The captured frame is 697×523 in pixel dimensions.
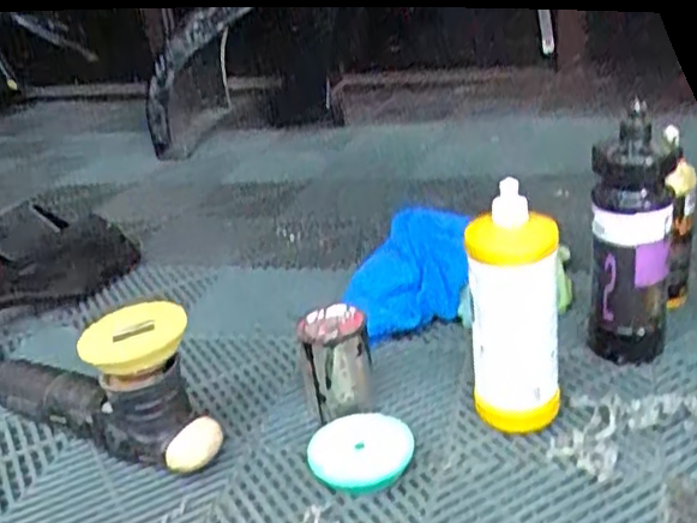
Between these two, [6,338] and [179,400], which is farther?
[6,338]

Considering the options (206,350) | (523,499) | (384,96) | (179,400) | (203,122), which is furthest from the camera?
(384,96)

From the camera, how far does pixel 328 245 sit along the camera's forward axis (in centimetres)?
129.2

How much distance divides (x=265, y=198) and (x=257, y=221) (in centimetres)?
4.3

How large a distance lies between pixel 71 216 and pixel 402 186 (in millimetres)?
736

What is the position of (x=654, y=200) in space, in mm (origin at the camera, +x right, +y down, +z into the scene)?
(303, -60, 780)

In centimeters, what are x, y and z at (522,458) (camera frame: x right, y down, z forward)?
(16.3, 18.4, 73.9)

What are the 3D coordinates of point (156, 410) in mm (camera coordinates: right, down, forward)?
(-181, 141, 754)

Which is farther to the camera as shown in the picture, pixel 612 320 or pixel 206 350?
pixel 206 350

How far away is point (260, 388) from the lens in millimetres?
918

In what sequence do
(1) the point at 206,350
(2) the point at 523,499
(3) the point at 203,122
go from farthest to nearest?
1. (3) the point at 203,122
2. (1) the point at 206,350
3. (2) the point at 523,499

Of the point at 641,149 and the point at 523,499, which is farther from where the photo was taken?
the point at 641,149

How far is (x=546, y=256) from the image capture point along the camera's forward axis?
695 millimetres

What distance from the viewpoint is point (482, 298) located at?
72.6cm

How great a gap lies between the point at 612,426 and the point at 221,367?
449mm

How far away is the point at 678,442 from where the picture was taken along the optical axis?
734 millimetres

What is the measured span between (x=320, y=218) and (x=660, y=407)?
0.743 metres

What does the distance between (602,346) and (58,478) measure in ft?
1.937

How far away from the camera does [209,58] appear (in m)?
1.690

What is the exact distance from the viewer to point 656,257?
0.798 m

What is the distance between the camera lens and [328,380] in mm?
798

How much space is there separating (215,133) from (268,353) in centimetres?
110.0

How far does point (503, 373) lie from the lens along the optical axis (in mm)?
747
